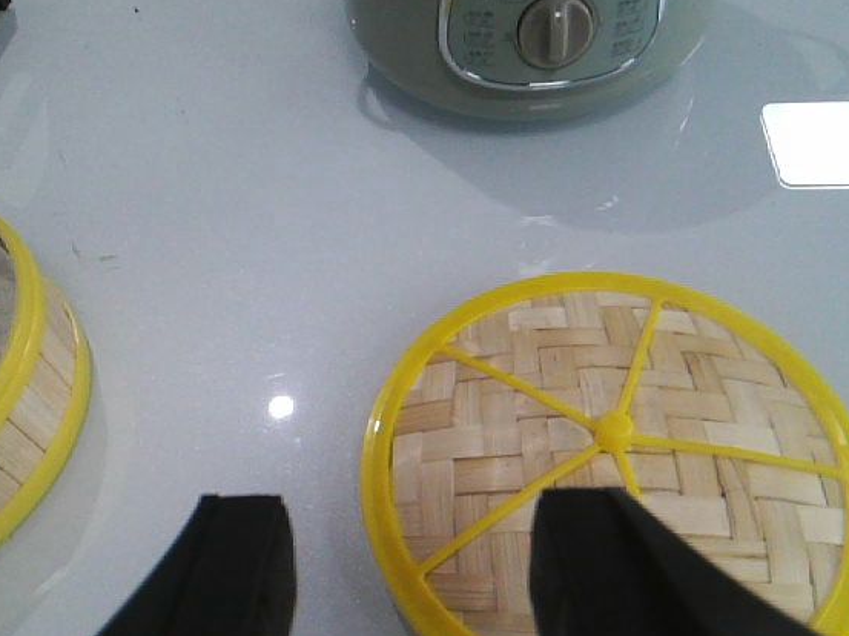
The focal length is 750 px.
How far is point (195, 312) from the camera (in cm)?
43.9
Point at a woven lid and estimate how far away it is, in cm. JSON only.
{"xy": [562, 380], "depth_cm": 35.2}
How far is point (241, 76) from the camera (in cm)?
56.5
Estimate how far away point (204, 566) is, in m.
0.092
